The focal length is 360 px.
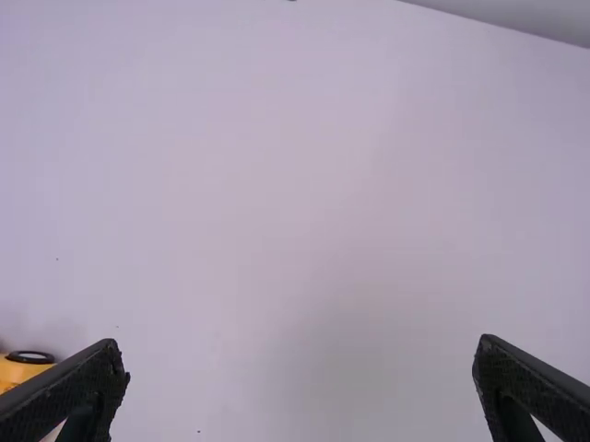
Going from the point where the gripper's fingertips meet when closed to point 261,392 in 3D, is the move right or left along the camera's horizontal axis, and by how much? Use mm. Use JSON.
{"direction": "left", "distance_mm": 24}

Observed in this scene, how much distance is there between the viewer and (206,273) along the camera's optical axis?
268 millimetres

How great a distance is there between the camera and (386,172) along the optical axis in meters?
0.28

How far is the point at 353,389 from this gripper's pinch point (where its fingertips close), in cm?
17.0

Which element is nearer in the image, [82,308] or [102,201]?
[82,308]

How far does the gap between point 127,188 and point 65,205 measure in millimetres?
52

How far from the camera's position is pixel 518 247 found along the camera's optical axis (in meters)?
0.26

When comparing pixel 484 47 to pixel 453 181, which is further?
pixel 484 47

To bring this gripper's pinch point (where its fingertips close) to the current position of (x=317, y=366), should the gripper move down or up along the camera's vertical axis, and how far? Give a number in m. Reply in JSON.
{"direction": "down", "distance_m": 0.062}

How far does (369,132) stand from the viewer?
0.29m

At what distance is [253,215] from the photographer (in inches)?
10.97

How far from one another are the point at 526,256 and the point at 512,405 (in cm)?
21.6

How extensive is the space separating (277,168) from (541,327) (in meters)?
0.22

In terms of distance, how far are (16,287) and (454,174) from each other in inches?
13.70

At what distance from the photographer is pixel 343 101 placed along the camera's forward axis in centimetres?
30.2

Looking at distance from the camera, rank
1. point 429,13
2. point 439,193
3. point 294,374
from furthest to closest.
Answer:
point 429,13
point 439,193
point 294,374

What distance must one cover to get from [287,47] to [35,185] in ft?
0.80

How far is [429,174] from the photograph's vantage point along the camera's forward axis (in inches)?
11.07

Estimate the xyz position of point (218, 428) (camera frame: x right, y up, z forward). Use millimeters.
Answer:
(-52, -136, 240)

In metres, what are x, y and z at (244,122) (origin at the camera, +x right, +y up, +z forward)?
(-0.043, 0.085, 0.301)

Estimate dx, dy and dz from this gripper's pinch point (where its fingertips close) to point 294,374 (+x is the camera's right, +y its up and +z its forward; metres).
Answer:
(-0.002, -0.067, 0.152)

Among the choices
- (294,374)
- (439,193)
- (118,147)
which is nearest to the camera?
(294,374)

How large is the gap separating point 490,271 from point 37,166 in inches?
14.51

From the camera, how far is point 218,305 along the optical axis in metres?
0.26

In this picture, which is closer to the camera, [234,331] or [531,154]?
[234,331]

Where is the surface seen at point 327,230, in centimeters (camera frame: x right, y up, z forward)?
(2.4, -0.4, 27.3)

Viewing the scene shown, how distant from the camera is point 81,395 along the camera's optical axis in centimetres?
7.8
